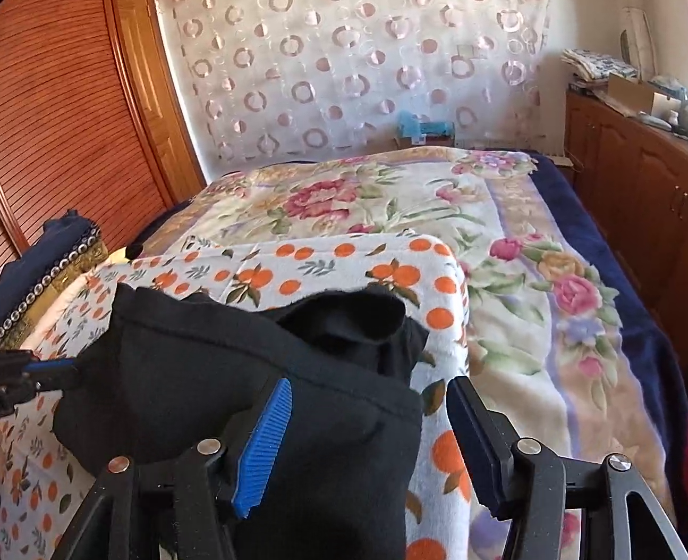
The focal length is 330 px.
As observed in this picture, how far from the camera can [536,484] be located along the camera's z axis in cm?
5.5

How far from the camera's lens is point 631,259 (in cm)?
105.4

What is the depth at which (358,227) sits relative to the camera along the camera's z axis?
900 mm

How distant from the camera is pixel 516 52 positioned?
1363 mm

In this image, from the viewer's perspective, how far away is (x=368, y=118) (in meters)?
1.856

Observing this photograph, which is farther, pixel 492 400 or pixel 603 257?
pixel 603 257

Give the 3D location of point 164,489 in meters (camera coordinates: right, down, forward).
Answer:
(-0.046, 0.051, 0.063)

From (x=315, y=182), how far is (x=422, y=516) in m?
1.195

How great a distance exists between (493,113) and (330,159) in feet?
3.470

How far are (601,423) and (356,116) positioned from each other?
1.949 metres

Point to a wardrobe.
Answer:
(47, 111)

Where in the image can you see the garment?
[244,405]

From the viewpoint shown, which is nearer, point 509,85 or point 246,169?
point 509,85

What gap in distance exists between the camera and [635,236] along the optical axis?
3.317 feet

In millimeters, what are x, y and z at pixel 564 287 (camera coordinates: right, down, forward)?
(469, 8, 603)

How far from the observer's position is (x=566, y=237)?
2.400 feet

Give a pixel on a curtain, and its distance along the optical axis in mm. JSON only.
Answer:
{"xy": [361, 48], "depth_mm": 1581}

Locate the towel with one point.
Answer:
(336, 442)

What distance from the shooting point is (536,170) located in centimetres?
104.7

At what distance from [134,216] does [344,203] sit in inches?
32.66

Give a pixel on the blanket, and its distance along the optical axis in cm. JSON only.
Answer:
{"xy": [520, 276], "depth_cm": 65.5}

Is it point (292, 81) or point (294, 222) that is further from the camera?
point (292, 81)
